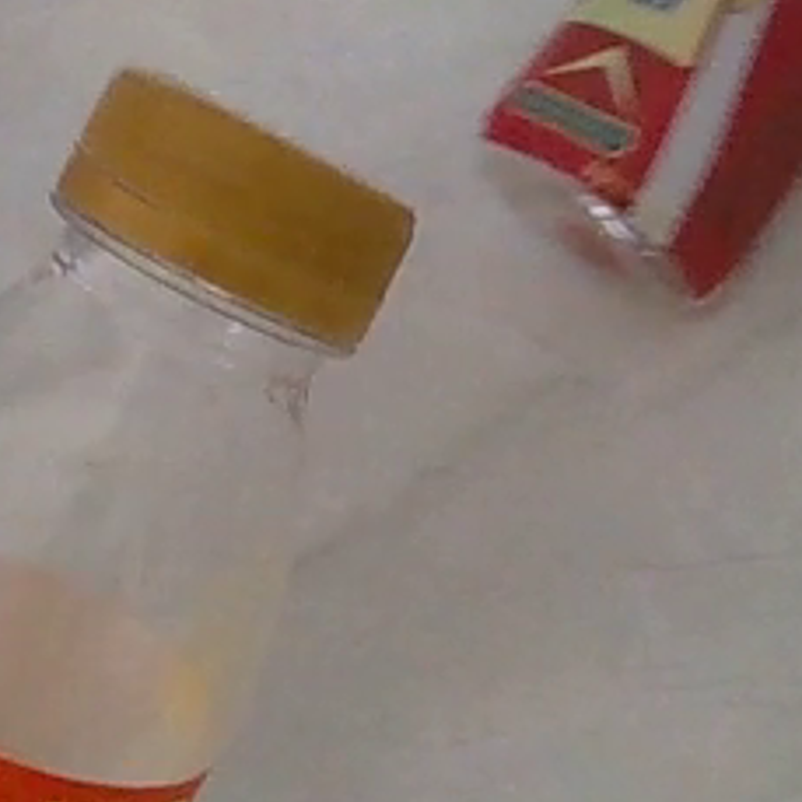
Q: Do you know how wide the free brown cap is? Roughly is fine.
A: 2 cm
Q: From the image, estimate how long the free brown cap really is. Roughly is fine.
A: 4 cm
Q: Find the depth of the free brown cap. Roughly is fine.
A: 15 cm
